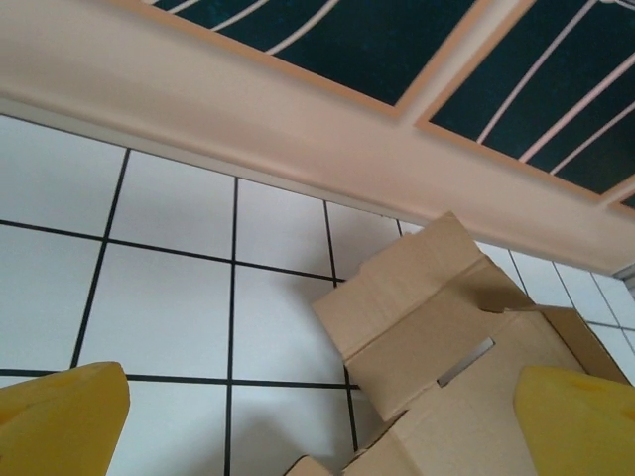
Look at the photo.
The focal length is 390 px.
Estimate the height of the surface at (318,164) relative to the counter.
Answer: ~0.7 inches
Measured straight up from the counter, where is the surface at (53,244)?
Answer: ~0.0 inches
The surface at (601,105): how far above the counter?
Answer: ~8.0 inches
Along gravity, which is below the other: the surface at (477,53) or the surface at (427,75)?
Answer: the surface at (427,75)
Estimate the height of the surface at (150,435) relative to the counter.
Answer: ~0.0 inches
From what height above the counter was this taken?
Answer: ~11.2 inches
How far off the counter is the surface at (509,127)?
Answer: ~5.6 inches
